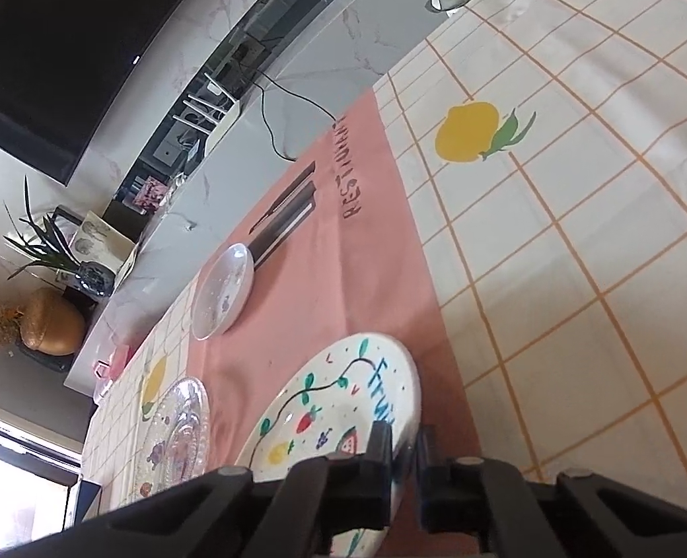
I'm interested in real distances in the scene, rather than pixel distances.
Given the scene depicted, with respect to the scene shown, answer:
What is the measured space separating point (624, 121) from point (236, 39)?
151.4 cm

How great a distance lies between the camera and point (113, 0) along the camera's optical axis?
1.213 metres

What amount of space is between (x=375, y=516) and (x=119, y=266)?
203.5 centimetres

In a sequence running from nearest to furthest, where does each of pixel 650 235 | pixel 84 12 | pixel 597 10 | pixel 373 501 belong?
pixel 373 501 < pixel 650 235 < pixel 597 10 < pixel 84 12

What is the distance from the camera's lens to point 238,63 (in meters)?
1.476

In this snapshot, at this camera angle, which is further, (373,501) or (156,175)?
(156,175)

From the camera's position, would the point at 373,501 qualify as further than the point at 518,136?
No

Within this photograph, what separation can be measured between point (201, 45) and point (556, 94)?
150.3 cm

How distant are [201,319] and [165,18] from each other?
1.248 metres

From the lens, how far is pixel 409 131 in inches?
13.30

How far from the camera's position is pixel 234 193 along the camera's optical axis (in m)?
1.570

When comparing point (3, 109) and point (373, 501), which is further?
point (3, 109)

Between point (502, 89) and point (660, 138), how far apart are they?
0.124m

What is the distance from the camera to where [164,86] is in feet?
5.026

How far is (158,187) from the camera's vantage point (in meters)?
1.801

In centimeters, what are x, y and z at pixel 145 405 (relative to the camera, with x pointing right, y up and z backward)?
(-22.9, -13.8, -52.3)

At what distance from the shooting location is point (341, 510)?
0.088 meters

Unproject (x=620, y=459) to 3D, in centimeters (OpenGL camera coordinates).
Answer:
(8.6, -5.6, -13.0)

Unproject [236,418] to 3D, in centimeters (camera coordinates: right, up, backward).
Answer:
(-7.7, -9.6, -33.5)

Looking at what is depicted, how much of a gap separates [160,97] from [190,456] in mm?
1509

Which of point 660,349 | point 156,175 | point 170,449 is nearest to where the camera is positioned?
point 660,349

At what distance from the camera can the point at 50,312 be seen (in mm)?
1981

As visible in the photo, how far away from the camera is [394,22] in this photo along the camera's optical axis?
3.992ft
